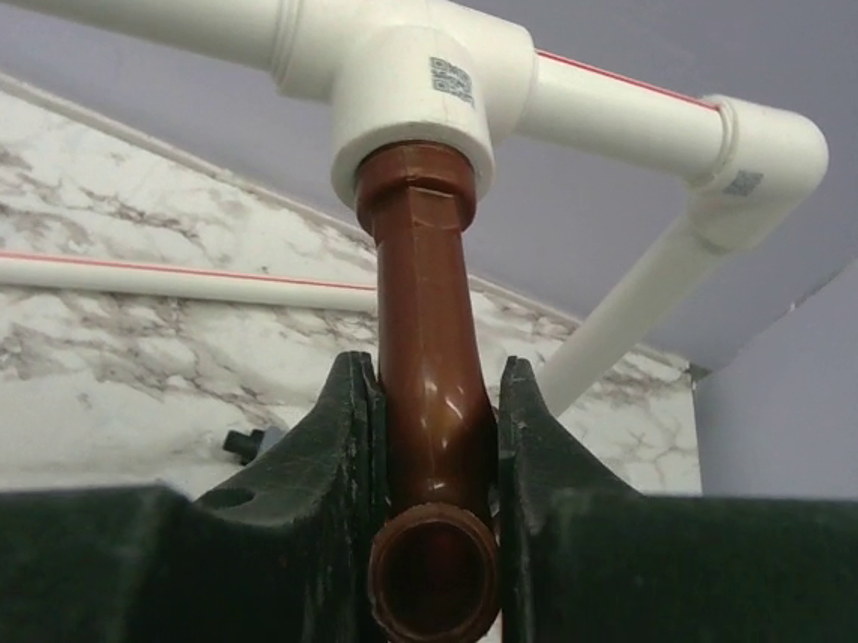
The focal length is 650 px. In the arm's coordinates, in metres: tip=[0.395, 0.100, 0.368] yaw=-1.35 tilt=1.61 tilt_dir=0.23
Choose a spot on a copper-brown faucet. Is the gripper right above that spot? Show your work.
Copper-brown faucet: pixel (432, 564)
Spot straight below the gripper: below the picture
Gap right in the picture ≈ -0.027 m
Gap up in the picture ≈ -0.070 m (measured parallel to the ground, though from here the point appears above the landing spot)
Picture right, in the arm's axes = (cos(yaw), sin(yaw)) = (cos(-1.35), sin(-1.35)) = (0.219, -0.976)
Picture up, in the arm's axes = (-sin(yaw), cos(yaw)) = (0.976, 0.219)
Move = gap right × picture right + gap up × picture up = -0.027 × (0.219, -0.976) + (-0.070) × (0.976, 0.219) = (-0.074, 0.011) m
New position = tip + move = (0.395, 0.100) + (-0.074, 0.011) = (0.321, 0.111) m
Length of the move = √((-0.074)² + 0.011²) = 0.075 m
Lined up (within 0.02 m)? 0.075 ≥ 0.02, so no
